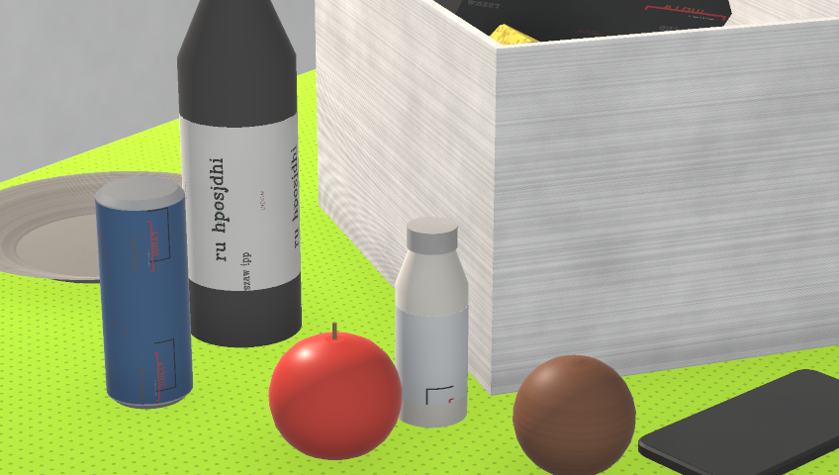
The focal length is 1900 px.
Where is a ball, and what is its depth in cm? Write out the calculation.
Pixel: (574, 416)
Opposite edges: (512, 415), (635, 415)
Span in pixels = 635 - 512 = 123 px
True span ≈ 6.8 cm
Distance = focal length · true span / span in pixels = 1900 · 6.8 / 123 = 105.0 cm
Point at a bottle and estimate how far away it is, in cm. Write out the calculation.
Pixel: (431, 326)
Opposite edges: (431, 217), (431, 427)
Span in pixels = 427 - 217 = 210 px
True span ≈ 12.5 cm
Distance = focal length · true span / span in pixels = 1900 · 12.5 / 210 = 113.1 cm
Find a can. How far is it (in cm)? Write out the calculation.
Pixel: (144, 291)
Opposite edges: (139, 176), (149, 407)
Span in pixels = √((149 - 139)² + (407 - 176)²) = 231 px
True span ≈ 14.0 cm
Distance = focal length · true span / span in pixels = 1900 · 14.0 / 231 = 115.2 cm
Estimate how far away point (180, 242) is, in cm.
113.0
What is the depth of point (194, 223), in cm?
122.6
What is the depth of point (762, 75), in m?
1.16
